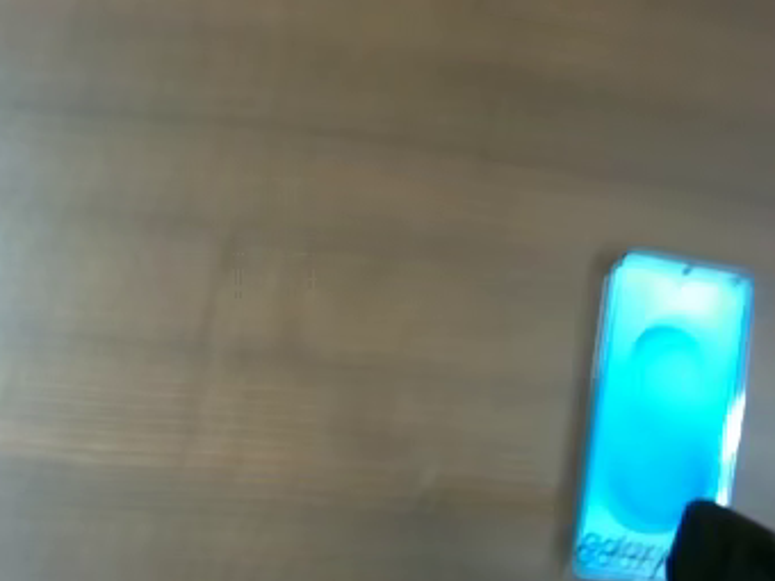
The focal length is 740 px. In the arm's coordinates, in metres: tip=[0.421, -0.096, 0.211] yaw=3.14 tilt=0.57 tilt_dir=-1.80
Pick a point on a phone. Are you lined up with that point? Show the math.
Phone: at (669, 377)
Spot straight below the gripper: (239, 409)
Error right in the image ≈ 0.195 m
Error up in the image ≈ 0.015 m
Image right, in the arm's axes = (cos(yaw), sin(yaw)) = (cos(3.14), sin(3.14)) = (-1.000, 0.002)
Image up, in the arm's axes = (-sin(yaw), cos(yaw)) = (-0.002, -1.000)
Move = error right · image right + error up · image up = 0.195 · (-1.000, 0.002) + 0.015 · (-0.002, -1.000) = (-0.195, -0.015) m
New position = tip + move = (0.421, -0.096) + (-0.195, -0.015) = (0.226, -0.111) m
Distance to move = √((-0.195)² + (-0.015)²) = 0.196 m
Lined up (within 0.02 m)? 0.196 ≥ 0.02, so no
